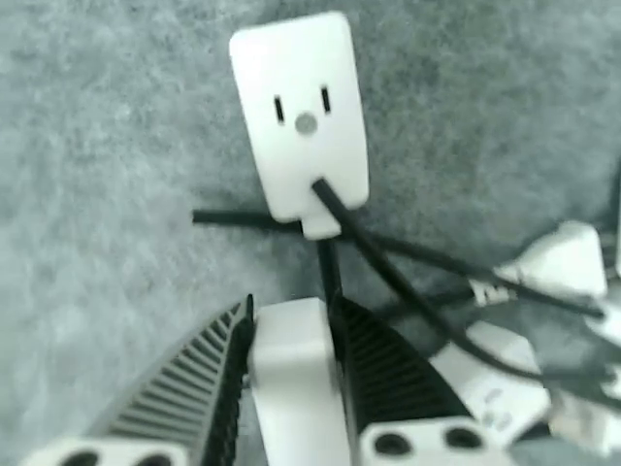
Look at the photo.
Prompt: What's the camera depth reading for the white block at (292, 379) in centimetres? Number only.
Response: 11

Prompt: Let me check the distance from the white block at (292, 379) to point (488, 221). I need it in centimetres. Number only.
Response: 8

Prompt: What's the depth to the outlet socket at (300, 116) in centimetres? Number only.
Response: 11

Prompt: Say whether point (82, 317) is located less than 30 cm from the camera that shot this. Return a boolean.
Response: True

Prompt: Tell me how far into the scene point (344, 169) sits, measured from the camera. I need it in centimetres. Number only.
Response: 12

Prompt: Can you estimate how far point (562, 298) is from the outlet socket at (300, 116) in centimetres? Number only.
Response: 10

